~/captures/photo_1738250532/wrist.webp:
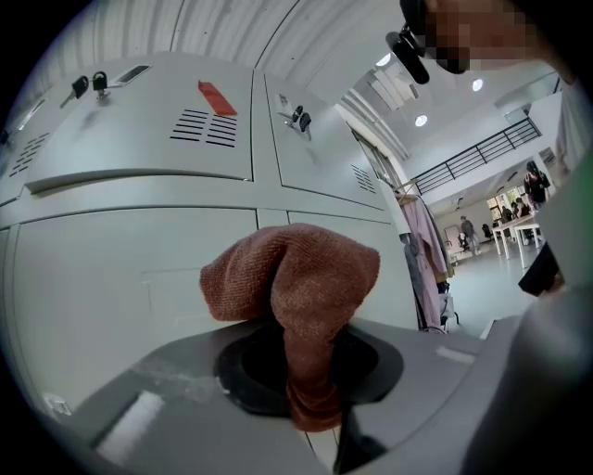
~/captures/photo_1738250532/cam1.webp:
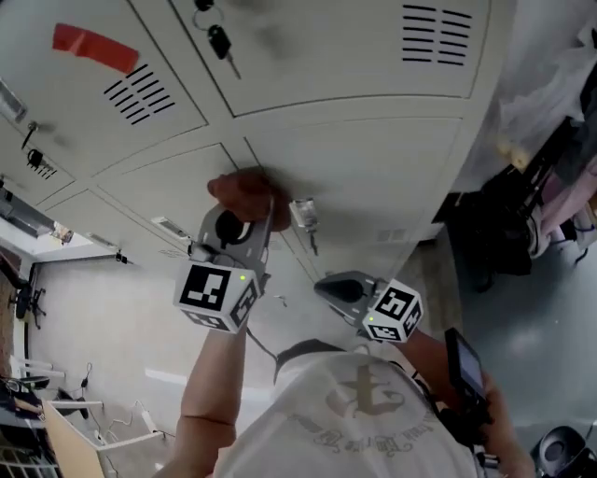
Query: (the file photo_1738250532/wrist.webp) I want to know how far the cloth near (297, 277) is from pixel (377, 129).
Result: 4883 mm
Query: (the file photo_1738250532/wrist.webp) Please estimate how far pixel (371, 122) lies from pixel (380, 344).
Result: 4733 mm
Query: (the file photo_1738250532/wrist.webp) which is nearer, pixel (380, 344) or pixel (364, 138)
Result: Pixel (380, 344)
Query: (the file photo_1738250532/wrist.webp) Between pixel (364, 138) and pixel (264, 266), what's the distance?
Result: 4711 mm
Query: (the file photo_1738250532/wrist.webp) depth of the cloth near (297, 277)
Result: 67 mm
